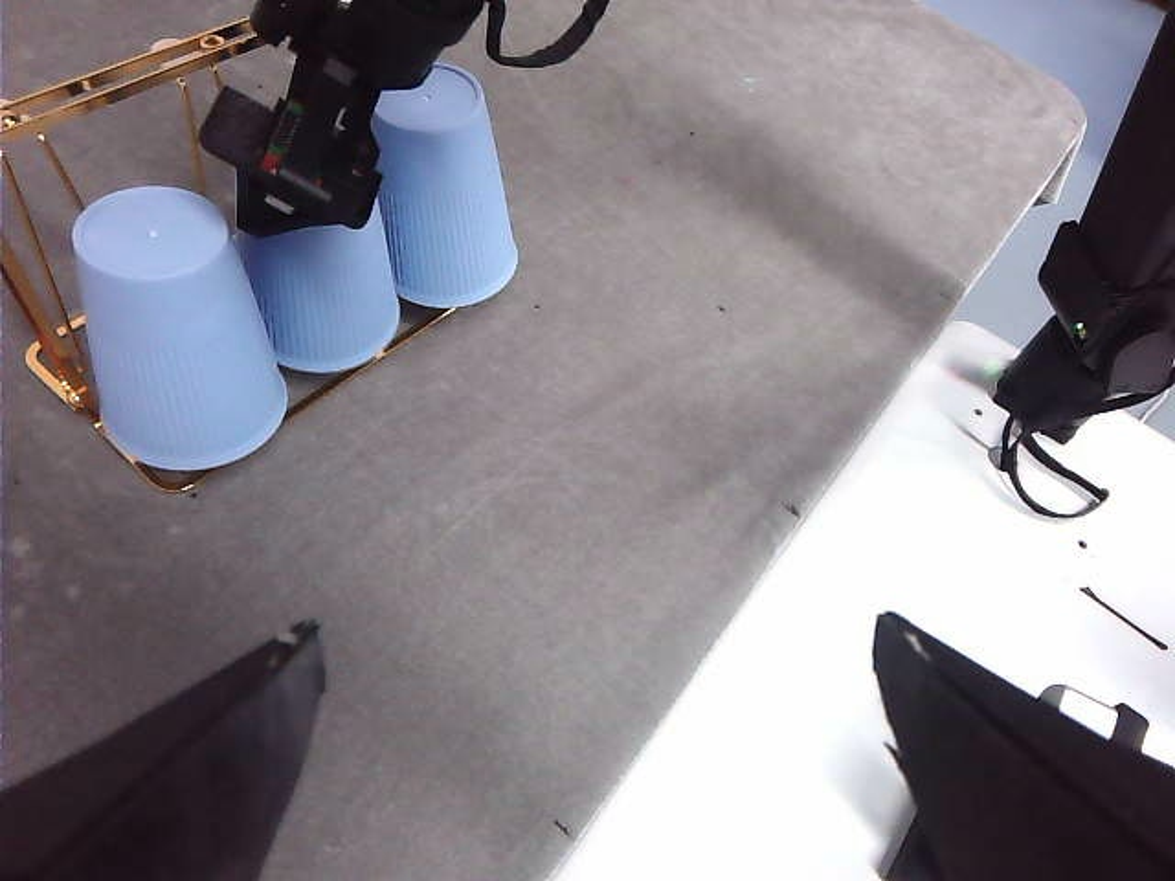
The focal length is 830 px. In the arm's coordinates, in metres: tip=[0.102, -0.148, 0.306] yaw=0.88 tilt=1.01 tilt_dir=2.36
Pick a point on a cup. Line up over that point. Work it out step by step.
Cup: pixel (190, 380)
Where the gripper would land: below the picture
Gap right in the picture ≈ -0.152 m
Gap up in the picture ≈ 0.183 m
Picture right, in the arm's axes = (cos(yaw), sin(yaw)) = (cos(0.88), sin(0.88)) = (0.637, 0.771)
Picture up, in the arm's axes = (-sin(yaw), cos(yaw)) = (-0.771, 0.637)
Move = gap right × picture right + gap up × picture up = -0.152 × (0.637, 0.771) + 0.183 × (-0.771, 0.637) = (-0.238, -0.001) m
Target = tip + move = (0.102, -0.148) + (-0.238, -0.001) = (-0.136, -0.149) m
Length of the move = √((-0.238)² + (-0.001)²) = 0.238 m
Lined up before the move (within 0.02 m)? 0.238 ≥ 0.02, so no
